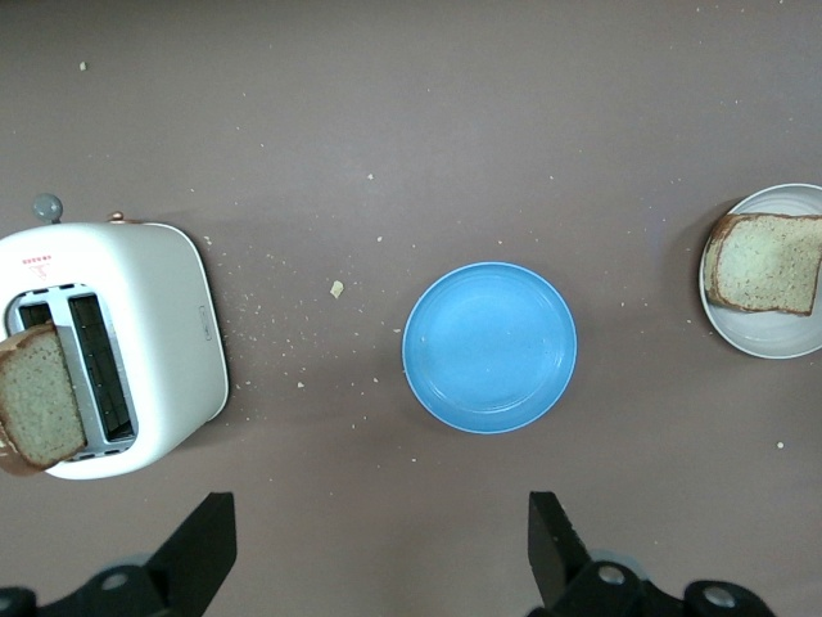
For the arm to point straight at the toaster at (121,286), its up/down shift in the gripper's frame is 6 centimeters up.
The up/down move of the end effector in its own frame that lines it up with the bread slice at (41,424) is 4 centimeters down.
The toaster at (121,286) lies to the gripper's left.
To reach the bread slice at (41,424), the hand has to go left.
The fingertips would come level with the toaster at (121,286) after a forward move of 25 centimeters.
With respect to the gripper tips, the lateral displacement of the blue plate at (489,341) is 10 centimeters right.
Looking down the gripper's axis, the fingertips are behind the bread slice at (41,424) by 22 centimeters.
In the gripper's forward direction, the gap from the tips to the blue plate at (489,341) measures 42 centimeters.
